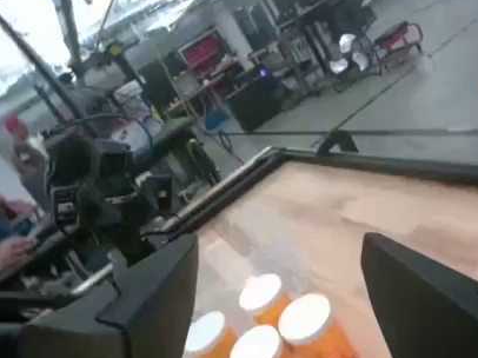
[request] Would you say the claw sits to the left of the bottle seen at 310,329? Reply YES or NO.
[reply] YES
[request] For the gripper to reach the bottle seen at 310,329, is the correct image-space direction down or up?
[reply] down
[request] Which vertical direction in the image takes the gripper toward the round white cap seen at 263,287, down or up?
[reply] down
